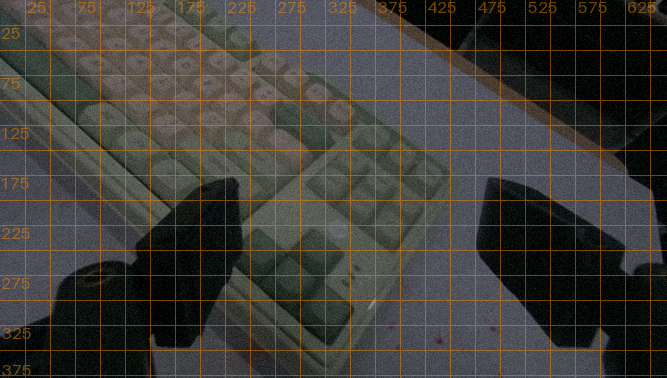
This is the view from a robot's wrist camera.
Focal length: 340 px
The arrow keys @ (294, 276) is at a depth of 144 millimetres.
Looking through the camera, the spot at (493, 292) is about 212 millimetres away.
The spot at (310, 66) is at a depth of 304 millimetres.
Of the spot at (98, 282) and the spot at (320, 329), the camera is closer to the spot at (98, 282).
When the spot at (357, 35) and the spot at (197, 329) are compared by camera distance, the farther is the spot at (357, 35).
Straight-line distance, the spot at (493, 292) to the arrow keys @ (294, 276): 138 millimetres.
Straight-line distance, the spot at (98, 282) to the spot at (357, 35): 368 millimetres.
